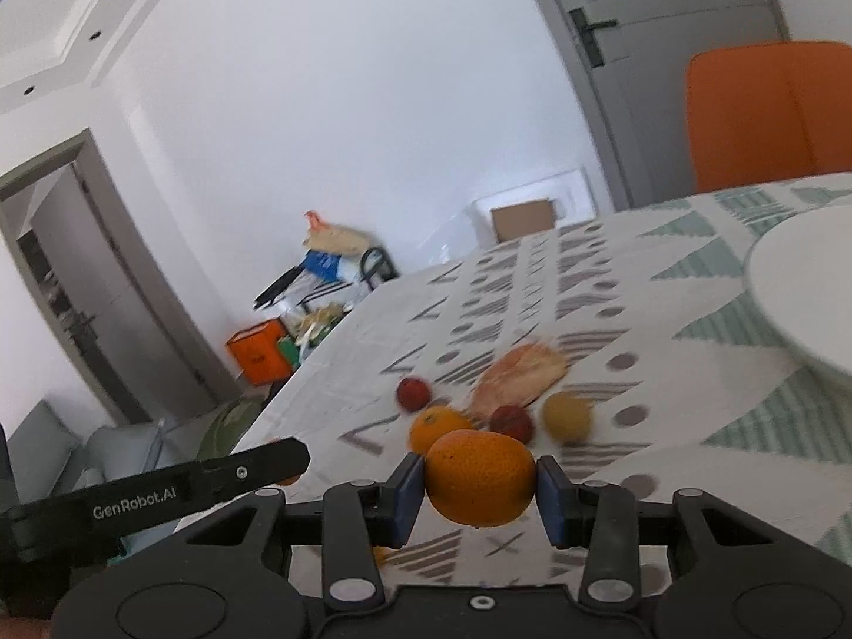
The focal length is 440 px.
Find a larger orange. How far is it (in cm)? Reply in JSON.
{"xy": [478, 479], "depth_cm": 12.1}
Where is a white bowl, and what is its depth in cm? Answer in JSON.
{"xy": [782, 298], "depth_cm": 20.6}
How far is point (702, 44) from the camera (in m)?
1.094
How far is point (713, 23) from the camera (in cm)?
103.0
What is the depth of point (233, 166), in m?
1.767
